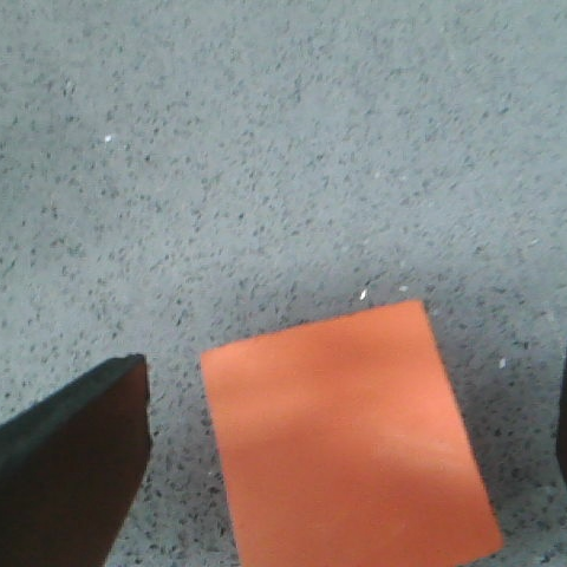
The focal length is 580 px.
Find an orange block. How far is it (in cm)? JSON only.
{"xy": [350, 469], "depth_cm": 13.5}
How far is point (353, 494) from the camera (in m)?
0.133
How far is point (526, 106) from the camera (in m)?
0.265
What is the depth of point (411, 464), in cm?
13.6
